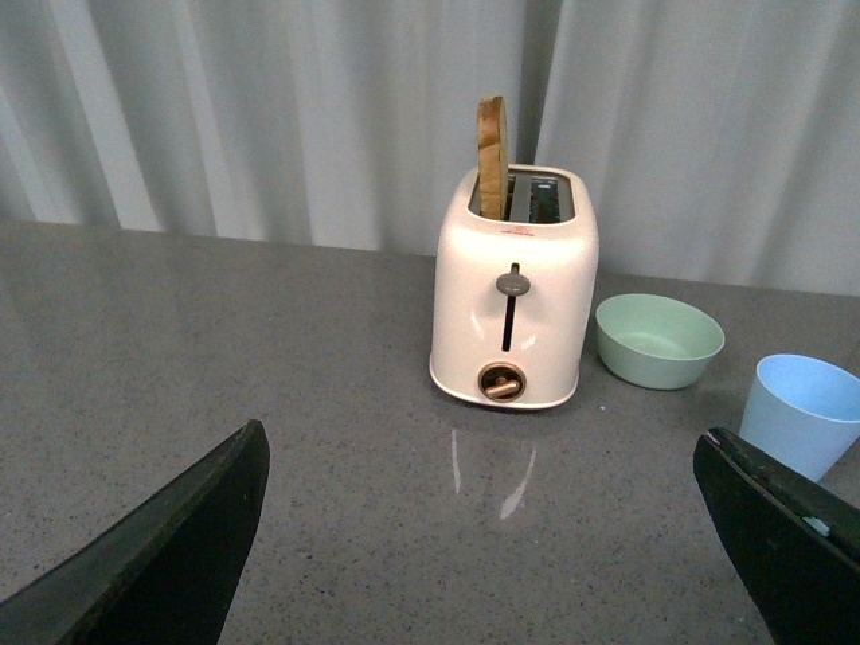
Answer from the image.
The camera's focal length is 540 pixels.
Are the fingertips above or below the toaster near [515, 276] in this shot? Below
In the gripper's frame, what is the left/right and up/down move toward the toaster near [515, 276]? 5.1 cm to the right; 8.5 cm down
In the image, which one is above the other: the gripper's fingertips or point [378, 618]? The gripper's fingertips
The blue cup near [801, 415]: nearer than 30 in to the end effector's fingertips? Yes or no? Yes
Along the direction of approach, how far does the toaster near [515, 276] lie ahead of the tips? Approx. 26.6 cm
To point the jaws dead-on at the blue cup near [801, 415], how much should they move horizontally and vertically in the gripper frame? 24.5 cm to the right; 16.2 cm down
